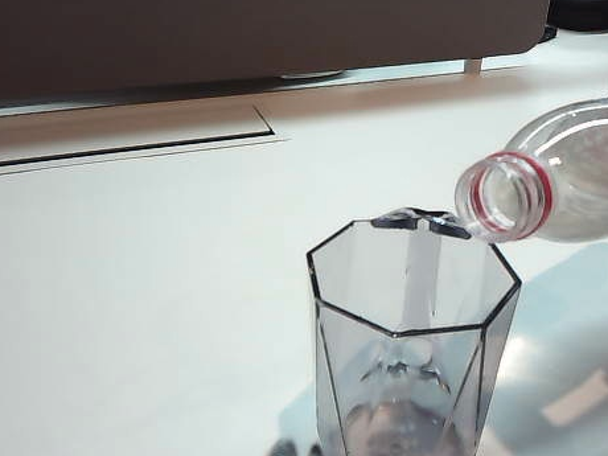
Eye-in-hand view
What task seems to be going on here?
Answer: A bottle is being tipped to pour into a cup.
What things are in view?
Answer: A clear bottle with a red ring at its neck, a see-through greyish faceted cup, a white surface and a large dark object at the top.
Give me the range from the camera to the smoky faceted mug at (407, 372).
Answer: about 8.1 inches
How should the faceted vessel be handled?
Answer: Gently, keeping it upright.
